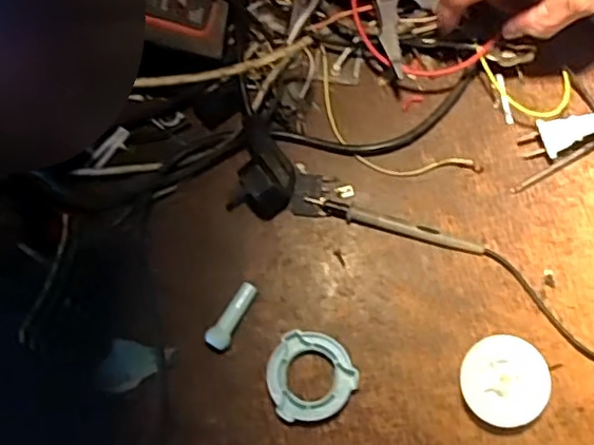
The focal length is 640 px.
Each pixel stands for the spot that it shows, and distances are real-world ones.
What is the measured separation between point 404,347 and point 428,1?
0.236 m

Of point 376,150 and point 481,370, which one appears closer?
point 481,370

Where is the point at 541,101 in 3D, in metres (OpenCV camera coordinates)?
(0.176, -0.087, 0.452)

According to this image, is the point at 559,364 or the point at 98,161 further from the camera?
the point at 98,161

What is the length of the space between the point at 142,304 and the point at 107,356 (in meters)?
0.040

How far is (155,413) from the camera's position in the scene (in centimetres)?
41.7

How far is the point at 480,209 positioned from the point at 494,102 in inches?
3.16

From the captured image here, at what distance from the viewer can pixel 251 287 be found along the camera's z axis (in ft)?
1.390

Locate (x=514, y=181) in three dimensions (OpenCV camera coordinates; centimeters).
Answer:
(15.2, -2.8, 44.1)

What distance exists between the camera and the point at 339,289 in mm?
431

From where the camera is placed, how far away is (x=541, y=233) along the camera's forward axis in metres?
0.431

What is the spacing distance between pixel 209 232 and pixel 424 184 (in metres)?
0.153

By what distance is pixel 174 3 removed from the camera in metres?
0.426

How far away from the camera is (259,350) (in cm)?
42.1

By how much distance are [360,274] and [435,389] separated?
0.089m

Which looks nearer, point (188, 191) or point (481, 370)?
point (481, 370)

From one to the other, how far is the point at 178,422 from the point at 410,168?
0.755 feet

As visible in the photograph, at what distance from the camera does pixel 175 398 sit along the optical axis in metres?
0.419

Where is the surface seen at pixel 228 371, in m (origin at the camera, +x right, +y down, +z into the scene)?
(-0.045, 0.097, 0.420)

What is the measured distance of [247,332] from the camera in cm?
42.4

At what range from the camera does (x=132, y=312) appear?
434 millimetres
